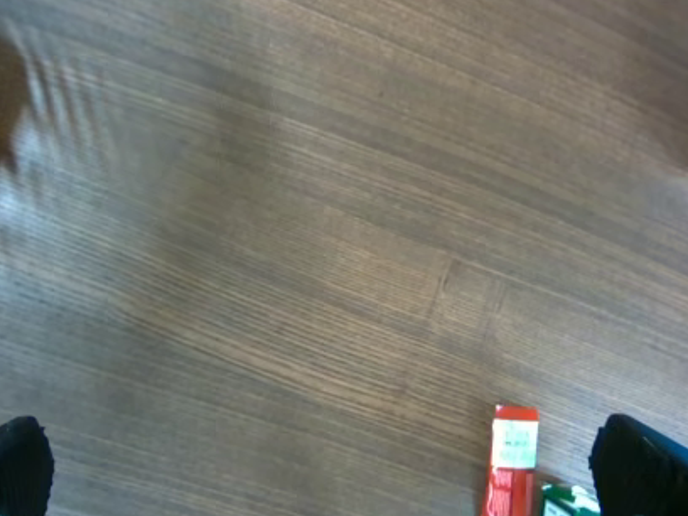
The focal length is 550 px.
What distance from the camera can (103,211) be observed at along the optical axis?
0.283 m

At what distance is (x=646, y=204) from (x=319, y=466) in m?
0.259

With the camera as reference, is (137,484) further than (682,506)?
Yes

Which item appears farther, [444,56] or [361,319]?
[444,56]

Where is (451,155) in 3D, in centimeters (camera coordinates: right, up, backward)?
(6.4, 6.1, -32.9)

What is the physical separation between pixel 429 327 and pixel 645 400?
0.144 meters

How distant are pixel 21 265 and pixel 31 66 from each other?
0.107 meters

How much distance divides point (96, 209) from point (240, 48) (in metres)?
0.121

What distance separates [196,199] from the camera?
0.294 meters

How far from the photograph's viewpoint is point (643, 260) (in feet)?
1.141

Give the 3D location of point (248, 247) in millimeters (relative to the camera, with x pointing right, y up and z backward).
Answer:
(-52, 6, -297)

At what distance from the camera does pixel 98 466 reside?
0.880 ft

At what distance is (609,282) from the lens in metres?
0.341

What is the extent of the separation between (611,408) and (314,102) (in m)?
0.252

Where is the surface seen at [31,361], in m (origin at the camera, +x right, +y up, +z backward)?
(-0.156, -0.052, -0.267)

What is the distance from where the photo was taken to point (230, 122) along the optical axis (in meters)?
0.303

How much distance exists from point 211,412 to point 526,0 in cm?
31.6

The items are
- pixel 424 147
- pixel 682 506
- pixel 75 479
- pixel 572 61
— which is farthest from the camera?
pixel 572 61

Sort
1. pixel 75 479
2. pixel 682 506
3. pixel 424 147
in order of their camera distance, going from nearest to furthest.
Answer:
pixel 682 506, pixel 75 479, pixel 424 147

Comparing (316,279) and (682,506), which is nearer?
(682,506)

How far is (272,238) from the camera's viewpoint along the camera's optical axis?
0.985 feet

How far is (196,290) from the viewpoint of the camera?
288 mm

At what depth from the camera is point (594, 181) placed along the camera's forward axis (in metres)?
0.347
